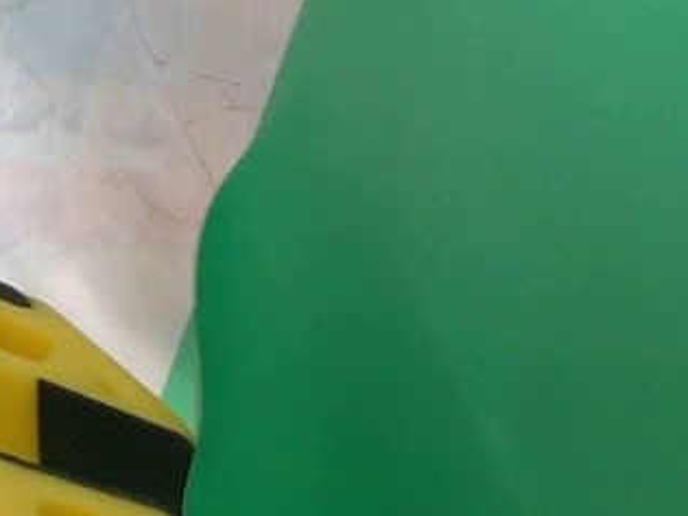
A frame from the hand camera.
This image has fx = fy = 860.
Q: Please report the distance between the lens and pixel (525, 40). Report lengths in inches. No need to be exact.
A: 4 inches
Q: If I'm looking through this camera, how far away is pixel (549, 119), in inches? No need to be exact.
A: 4 inches
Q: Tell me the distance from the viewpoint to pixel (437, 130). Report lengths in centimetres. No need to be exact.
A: 12 centimetres
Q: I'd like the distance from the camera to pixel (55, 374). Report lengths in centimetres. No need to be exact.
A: 11 centimetres
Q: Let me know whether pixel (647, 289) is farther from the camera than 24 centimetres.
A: nope
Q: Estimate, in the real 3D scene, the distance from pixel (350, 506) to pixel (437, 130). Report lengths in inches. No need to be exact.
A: 2 inches
